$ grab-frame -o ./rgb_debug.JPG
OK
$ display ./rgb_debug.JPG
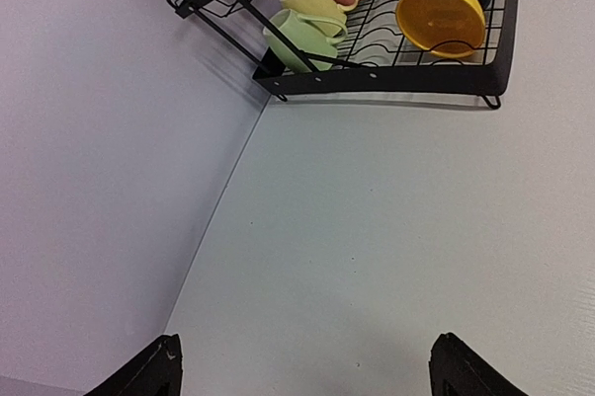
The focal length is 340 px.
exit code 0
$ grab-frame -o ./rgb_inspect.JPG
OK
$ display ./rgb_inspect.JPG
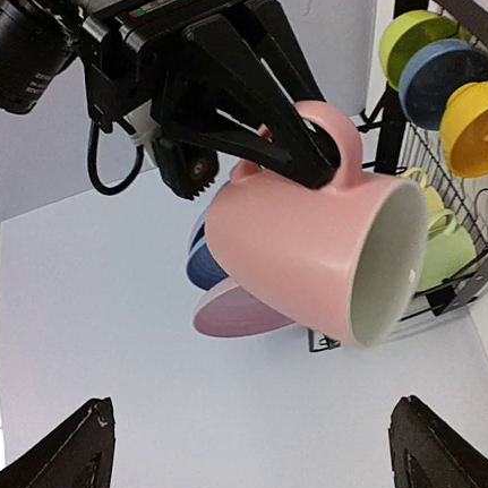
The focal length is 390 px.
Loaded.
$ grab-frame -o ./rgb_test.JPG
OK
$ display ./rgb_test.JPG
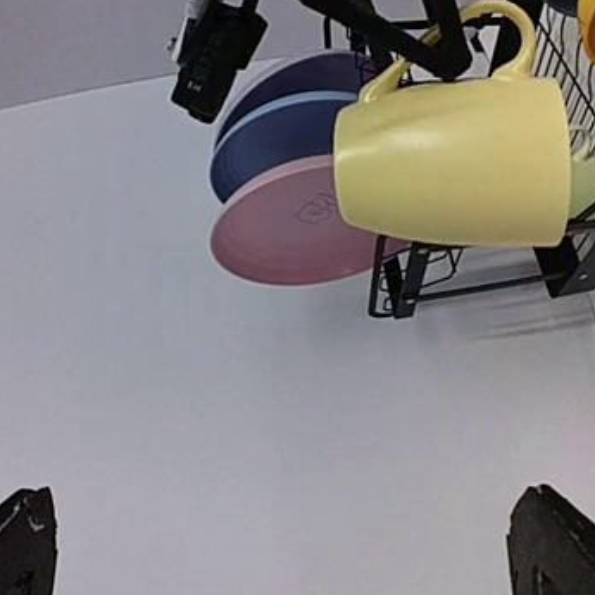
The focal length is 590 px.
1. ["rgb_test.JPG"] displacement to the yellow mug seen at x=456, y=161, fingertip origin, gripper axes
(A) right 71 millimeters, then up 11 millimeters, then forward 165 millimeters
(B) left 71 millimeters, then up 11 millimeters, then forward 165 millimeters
A
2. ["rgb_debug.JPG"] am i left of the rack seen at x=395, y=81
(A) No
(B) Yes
B
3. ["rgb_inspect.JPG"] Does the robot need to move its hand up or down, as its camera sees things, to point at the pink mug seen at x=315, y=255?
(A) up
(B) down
A
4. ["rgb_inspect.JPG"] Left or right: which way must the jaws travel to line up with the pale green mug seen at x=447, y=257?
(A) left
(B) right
B
